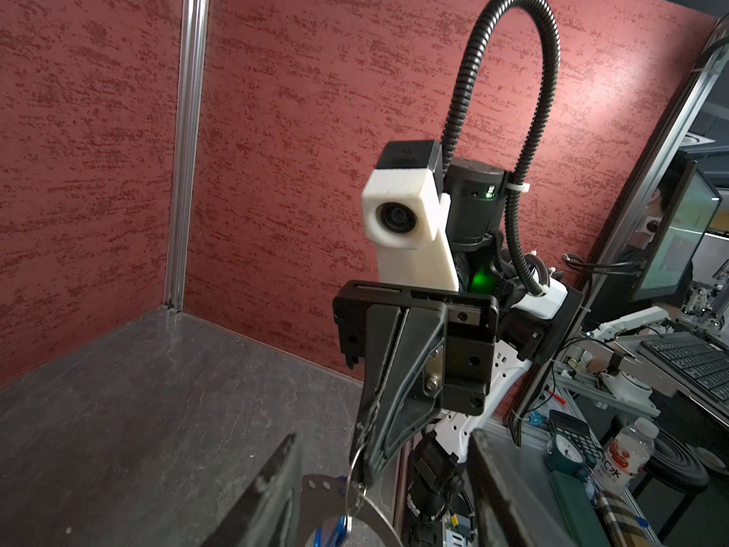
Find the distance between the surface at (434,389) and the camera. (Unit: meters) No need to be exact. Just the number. 0.18
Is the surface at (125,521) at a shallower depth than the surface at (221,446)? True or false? true
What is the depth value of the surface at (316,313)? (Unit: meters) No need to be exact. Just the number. 0.87
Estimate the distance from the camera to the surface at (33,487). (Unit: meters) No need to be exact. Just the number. 0.46
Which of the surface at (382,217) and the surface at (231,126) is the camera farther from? surface at (231,126)
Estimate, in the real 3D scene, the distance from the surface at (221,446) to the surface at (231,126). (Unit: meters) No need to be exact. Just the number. 0.66
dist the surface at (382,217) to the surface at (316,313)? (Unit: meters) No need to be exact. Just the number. 0.75
